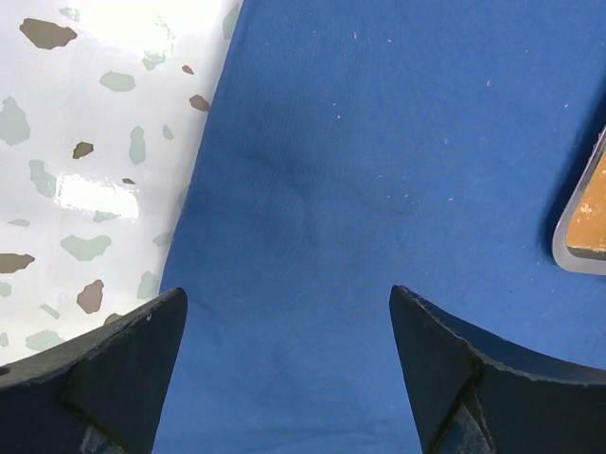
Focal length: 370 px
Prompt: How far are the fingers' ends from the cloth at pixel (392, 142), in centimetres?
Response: approx 10.7 cm

